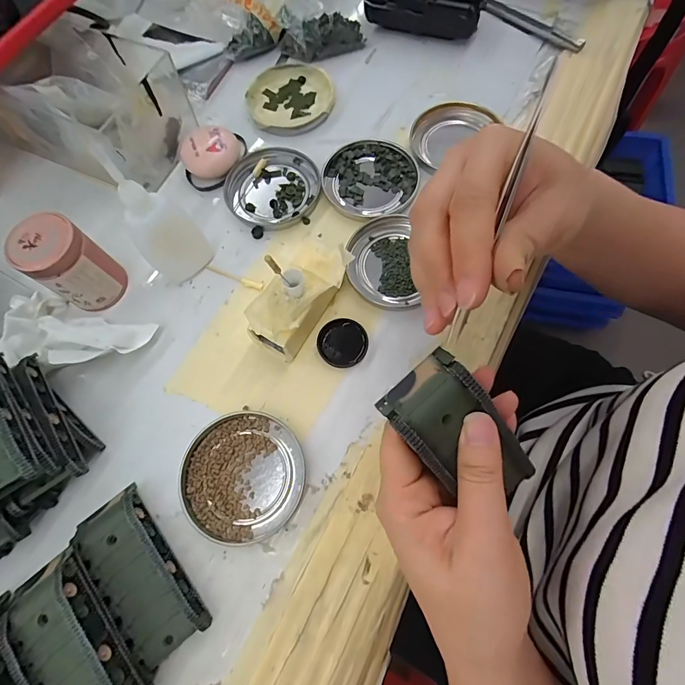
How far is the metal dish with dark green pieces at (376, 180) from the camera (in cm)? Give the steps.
Edge pixels: (321, 180), (419, 179)
Physical span ≈ 8.3 cm
Apparent span = √((419 − 321)² + (180 − 179)²) = 98 px
Focal length ≈ 390 px
Distance from the camera = focal length × physical span / apparent span = 390 × 8.3 / 98 = 33.0 cm
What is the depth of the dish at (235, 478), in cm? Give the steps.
Edge pixels: (242, 411), (242, 545)
Physical span ≈ 8.8 cm
Apparent span = 545 − 411 = 134 px
Distance from the camera = focal length × physical span / apparent span = 390 × 8.8 / 134 = 25.6 cm
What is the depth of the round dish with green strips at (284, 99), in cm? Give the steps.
Edge pixels: (245, 99), (335, 99)
Physical span ≈ 8.3 cm
Apparent span = 335 − 245 = 90 px
Distance from the camera = focal length × physical span / apparent span = 390 × 8.3 / 90 = 36.0 cm
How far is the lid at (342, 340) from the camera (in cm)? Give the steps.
Edge pixels: (316, 343), (368, 343)
Physical span ≈ 3.8 cm
Apparent span = 368 − 316 = 52 px
Distance from the camera = focal length × physical span / apparent span = 390 × 3.8 / 52 = 28.5 cm
